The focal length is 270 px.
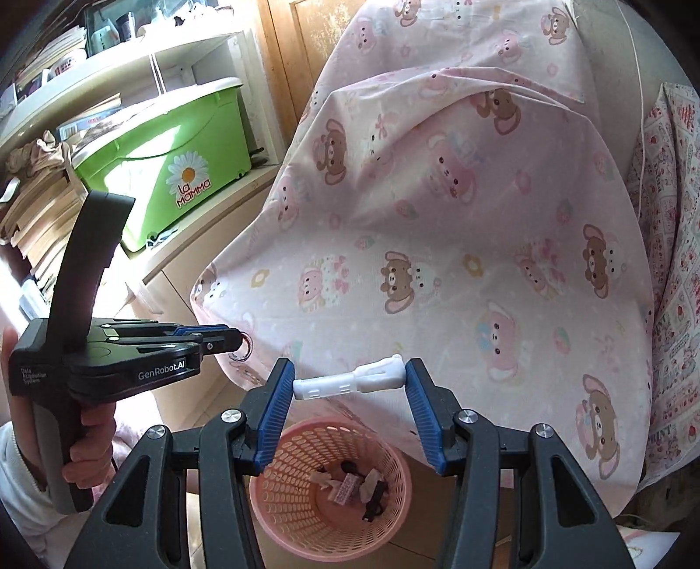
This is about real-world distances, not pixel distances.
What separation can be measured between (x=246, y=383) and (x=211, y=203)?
40.7 centimetres

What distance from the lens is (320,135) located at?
339mm

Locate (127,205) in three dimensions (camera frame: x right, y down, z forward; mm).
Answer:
(-111, -45, 94)

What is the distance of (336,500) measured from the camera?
422 mm

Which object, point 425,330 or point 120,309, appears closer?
point 425,330

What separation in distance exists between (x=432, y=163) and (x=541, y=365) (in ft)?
0.76

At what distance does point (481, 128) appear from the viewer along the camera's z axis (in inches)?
8.06

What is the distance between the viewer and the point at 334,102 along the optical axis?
1.024 ft

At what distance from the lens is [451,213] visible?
295 mm

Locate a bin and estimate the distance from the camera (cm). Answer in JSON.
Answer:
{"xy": [174, 166], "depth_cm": 43.7}

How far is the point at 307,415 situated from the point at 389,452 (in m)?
0.20

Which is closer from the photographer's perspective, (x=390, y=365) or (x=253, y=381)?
(x=390, y=365)

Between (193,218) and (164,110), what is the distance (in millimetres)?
256

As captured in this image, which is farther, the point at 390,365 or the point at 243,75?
the point at 243,75

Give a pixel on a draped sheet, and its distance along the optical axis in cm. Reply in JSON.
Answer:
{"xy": [460, 218], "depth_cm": 29.3}

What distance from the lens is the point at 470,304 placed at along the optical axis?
0.25 metres

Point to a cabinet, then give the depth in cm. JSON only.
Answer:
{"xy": [183, 272], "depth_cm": 50.5}

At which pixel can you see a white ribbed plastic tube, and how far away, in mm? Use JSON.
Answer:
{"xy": [350, 381], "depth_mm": 120}

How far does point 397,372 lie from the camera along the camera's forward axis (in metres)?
0.12

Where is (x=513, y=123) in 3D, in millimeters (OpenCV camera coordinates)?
(159, -166, 185)

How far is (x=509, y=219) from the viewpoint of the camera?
25.8 centimetres

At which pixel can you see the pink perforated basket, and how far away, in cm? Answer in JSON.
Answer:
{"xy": [280, 507], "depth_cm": 34.4}
